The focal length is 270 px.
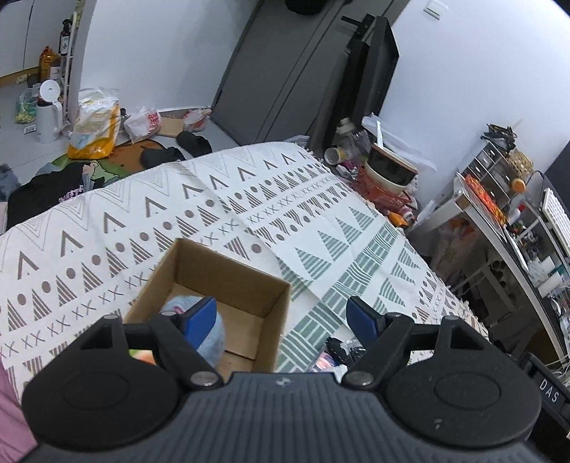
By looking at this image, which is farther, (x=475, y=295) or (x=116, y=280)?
(x=475, y=295)

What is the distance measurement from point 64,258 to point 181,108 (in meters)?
1.380

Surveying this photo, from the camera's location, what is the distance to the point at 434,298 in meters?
0.583

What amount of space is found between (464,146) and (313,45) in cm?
84.3

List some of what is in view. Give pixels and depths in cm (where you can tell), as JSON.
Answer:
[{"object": "fluffy blue plush toy", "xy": [210, 337]}, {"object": "open brown cardboard box", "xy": [228, 281], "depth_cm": 33.3}]

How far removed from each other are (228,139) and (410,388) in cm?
163.3

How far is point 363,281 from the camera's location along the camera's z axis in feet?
1.690

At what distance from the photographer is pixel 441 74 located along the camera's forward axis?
2.577ft

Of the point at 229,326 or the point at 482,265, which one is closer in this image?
the point at 229,326

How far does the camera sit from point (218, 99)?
152.6 centimetres

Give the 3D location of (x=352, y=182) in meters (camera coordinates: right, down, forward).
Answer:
(0.228, -0.177, 0.824)

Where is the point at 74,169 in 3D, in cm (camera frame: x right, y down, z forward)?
(-76.5, -25.1, 73.2)

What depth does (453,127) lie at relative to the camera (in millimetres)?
842

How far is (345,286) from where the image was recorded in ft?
1.585

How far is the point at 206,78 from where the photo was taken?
133.0 centimetres

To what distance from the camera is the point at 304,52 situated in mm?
1091

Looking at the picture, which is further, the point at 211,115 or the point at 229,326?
the point at 211,115

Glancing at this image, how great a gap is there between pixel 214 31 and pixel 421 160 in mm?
1235
